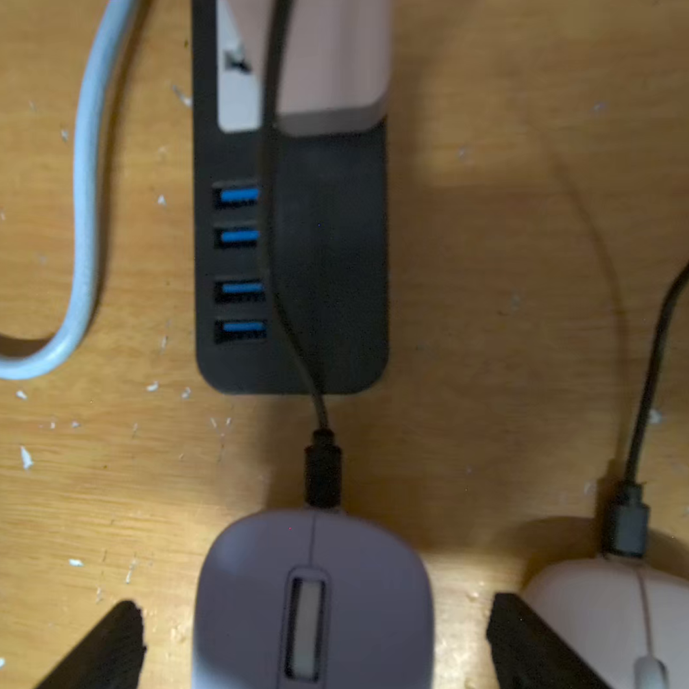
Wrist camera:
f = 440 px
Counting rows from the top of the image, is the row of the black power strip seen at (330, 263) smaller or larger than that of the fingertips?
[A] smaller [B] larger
A
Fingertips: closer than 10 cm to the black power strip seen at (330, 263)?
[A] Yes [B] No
A
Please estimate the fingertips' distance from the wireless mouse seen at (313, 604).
0.3 cm
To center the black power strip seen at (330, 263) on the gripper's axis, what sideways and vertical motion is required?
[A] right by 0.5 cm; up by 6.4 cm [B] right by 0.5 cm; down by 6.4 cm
A
